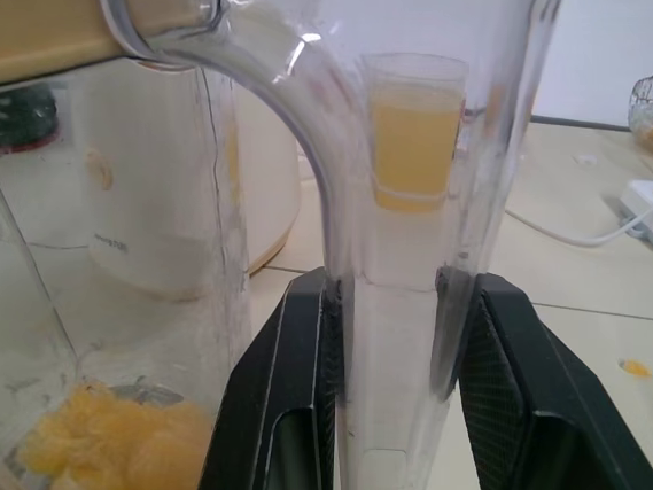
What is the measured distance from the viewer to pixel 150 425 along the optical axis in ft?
0.48

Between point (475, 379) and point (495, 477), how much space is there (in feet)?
0.05

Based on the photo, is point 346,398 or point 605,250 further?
point 605,250

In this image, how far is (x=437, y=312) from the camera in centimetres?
7.5

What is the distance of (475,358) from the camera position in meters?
0.07

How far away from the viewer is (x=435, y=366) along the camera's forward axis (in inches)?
3.11

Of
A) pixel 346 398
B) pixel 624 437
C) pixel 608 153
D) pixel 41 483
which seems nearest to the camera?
pixel 624 437

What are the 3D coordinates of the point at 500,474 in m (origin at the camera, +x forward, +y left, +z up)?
(0.065, -0.025, -0.033)

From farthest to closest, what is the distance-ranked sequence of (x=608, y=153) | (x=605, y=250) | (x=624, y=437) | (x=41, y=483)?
(x=608, y=153), (x=605, y=250), (x=41, y=483), (x=624, y=437)

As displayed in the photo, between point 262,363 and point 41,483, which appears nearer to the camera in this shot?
point 262,363

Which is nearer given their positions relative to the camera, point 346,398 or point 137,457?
point 346,398

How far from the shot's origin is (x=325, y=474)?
6.9 centimetres

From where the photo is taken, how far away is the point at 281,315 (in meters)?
0.07

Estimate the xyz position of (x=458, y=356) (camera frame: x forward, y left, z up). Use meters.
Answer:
(0.081, -0.023, -0.020)

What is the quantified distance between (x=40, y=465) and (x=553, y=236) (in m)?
0.35

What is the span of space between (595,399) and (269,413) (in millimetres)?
43

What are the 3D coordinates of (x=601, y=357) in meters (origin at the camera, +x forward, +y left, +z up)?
(0.254, -0.154, -0.063)

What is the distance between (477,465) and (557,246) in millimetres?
314

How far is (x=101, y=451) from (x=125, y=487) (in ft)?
0.04

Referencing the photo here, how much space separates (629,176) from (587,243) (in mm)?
186

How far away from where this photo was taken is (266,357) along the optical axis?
0.07m

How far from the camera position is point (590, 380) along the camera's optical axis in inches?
2.49

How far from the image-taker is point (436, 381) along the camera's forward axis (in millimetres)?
81
